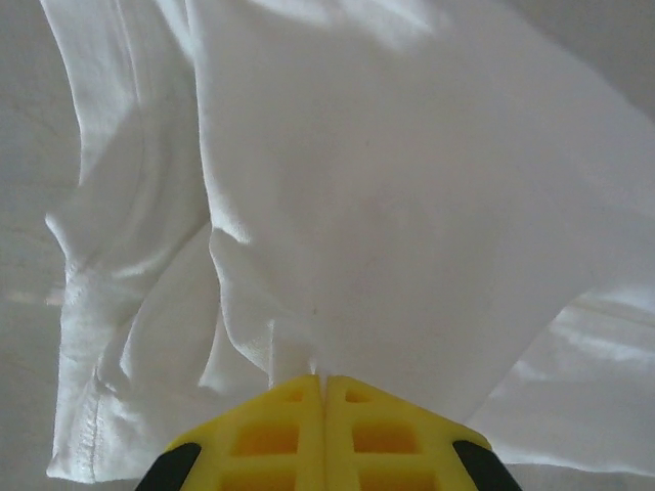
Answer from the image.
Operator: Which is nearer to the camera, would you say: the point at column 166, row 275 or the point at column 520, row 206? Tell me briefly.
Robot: Pretty sure it's the point at column 166, row 275.
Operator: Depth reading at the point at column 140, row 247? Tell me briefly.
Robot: The camera is 15.4 cm from the point at column 140, row 247.
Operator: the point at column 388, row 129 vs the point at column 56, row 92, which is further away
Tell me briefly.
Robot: Farther: the point at column 388, row 129
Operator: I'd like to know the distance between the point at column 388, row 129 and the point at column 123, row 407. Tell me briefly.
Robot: roughly 15.9 cm
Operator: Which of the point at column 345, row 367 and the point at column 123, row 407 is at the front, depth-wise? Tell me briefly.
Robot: The closer one is the point at column 123, row 407.
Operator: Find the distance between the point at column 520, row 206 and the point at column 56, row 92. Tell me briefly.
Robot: Estimated: 21.3 cm.
